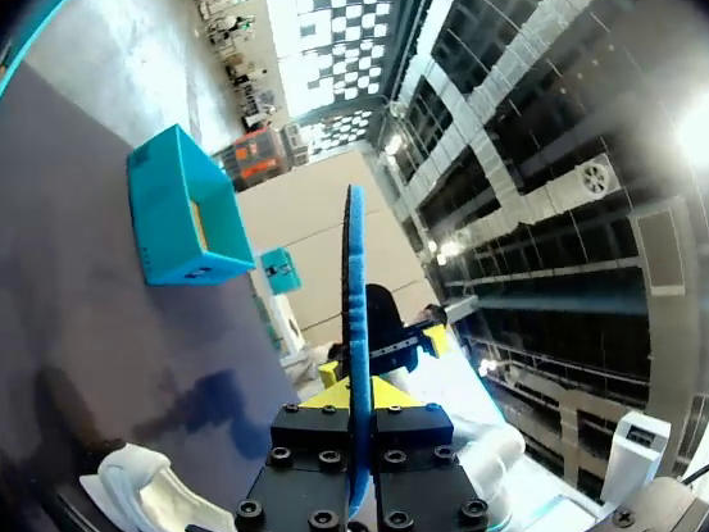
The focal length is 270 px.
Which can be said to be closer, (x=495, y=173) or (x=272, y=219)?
(x=272, y=219)

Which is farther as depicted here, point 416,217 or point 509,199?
point 416,217

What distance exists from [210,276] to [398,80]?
7.552 m

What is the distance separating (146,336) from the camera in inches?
13.48

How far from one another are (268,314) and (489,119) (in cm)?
458.7

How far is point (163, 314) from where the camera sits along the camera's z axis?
41.8cm

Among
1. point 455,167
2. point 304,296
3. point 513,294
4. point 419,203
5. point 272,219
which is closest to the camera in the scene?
point 304,296

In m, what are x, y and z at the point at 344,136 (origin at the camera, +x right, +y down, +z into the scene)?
(-0.332, -3.825, 7.373)

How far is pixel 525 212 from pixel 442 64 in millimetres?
3429

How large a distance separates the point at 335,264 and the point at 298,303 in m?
0.487

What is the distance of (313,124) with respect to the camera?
6.825m

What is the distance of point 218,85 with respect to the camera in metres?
4.641

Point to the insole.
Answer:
(354, 321)

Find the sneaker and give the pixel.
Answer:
(153, 491)

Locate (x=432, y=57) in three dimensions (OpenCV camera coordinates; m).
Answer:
(1.569, -4.412, 4.267)

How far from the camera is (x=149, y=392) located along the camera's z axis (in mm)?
287

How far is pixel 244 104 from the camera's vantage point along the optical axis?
5.801 metres

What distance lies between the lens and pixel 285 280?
1754mm

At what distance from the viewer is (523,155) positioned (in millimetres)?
3734
